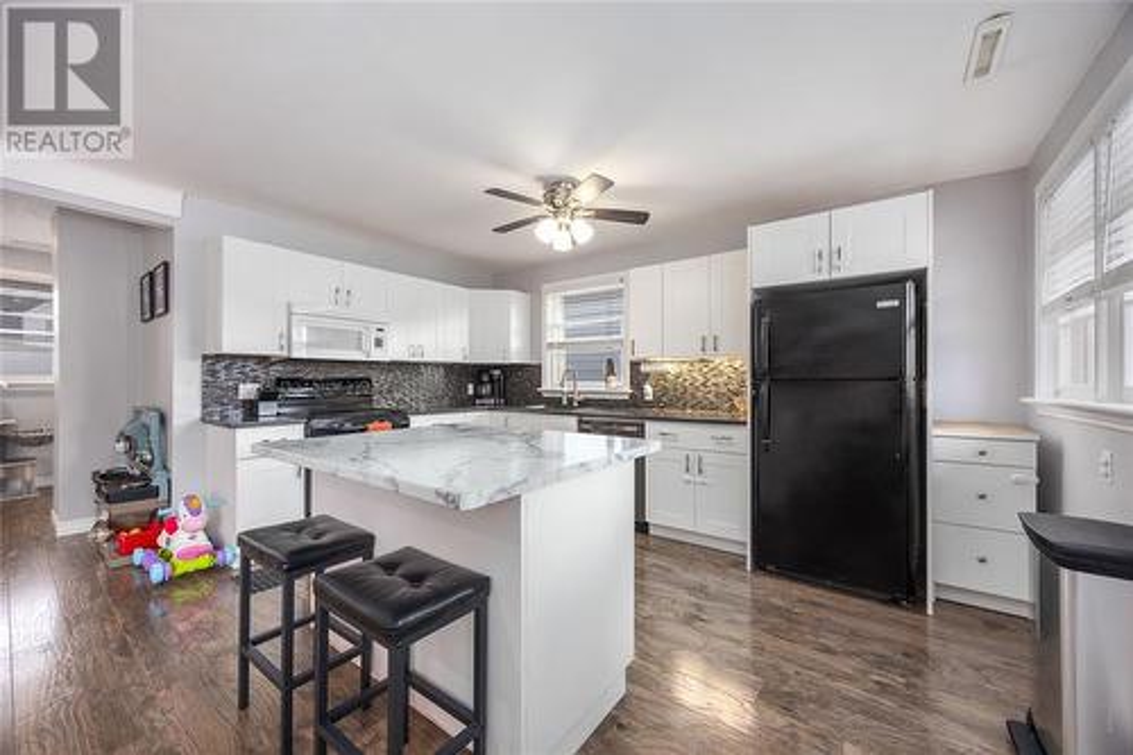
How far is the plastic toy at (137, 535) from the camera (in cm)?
313.1
